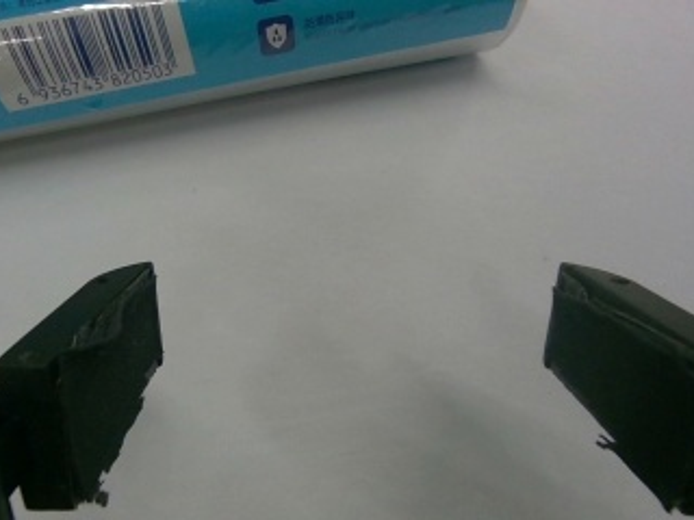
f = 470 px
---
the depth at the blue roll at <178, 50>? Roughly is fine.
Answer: roughly 143 mm
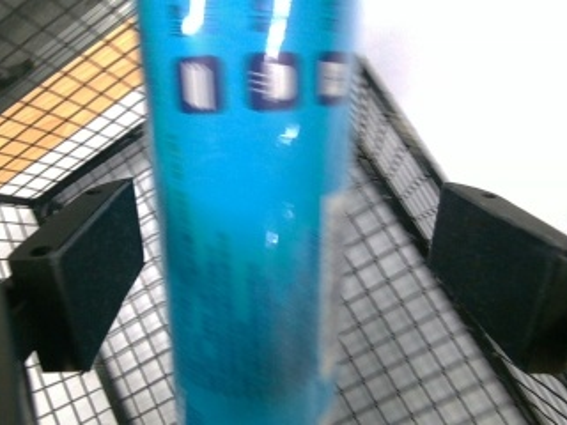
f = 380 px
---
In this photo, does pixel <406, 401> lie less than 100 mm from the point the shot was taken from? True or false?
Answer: false
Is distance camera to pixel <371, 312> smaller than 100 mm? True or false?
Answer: false
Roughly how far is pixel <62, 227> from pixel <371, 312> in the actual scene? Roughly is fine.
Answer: roughly 166 mm
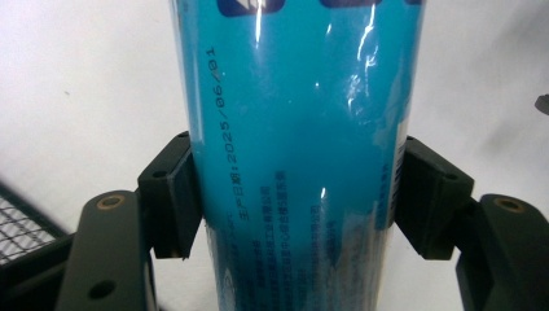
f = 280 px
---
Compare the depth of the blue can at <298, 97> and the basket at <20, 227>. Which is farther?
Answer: the basket
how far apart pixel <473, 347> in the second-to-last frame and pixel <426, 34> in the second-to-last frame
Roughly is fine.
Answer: roughly 167 mm
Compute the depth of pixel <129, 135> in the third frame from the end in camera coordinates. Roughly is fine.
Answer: roughly 169 mm
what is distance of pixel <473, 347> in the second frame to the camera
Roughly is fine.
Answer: roughly 196 mm
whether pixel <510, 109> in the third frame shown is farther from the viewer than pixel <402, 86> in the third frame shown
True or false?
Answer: true
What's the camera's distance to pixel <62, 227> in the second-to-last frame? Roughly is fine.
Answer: roughly 73 mm
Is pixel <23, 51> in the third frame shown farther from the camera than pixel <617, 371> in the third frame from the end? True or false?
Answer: true
